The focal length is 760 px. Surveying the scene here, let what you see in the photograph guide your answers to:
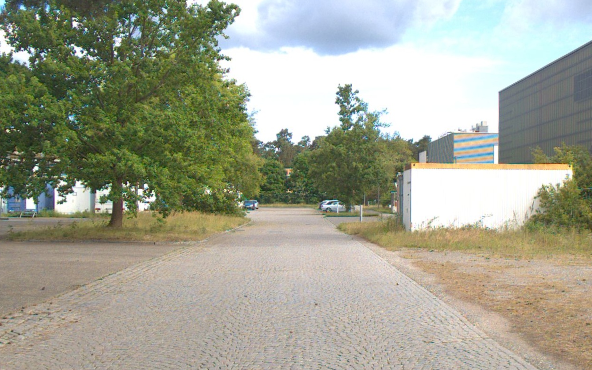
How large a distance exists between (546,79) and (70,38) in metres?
35.8

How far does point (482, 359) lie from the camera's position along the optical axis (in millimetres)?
7320

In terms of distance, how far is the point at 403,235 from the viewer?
87.4 feet

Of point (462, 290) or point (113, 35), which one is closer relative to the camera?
point (462, 290)

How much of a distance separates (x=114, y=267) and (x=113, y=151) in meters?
10.0

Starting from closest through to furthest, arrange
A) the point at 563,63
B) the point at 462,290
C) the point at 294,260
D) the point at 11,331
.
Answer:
the point at 11,331 < the point at 462,290 < the point at 294,260 < the point at 563,63

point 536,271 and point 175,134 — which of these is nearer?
point 536,271

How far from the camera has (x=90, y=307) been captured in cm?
1133

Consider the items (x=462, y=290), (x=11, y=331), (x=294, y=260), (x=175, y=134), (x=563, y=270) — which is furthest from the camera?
(x=175, y=134)

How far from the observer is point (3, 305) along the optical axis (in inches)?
420

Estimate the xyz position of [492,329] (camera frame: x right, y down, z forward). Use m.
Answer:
(2.35, 1.65, 9.03)

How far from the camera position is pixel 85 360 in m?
7.47

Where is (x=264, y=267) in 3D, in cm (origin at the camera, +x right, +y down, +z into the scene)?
(-72, 182, 1754)

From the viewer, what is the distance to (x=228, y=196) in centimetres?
5551

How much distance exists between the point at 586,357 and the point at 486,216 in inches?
843

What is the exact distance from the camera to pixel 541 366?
6997mm

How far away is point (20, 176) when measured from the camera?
88.4ft

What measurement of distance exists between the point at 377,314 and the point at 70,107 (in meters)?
18.6

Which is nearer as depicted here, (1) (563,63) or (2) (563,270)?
(2) (563,270)

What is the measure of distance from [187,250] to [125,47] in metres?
8.08

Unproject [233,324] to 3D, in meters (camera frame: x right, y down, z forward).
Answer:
(-0.78, 1.66, 9.52)

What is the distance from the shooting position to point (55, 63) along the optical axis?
2654 centimetres

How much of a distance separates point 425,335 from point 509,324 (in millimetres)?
1420
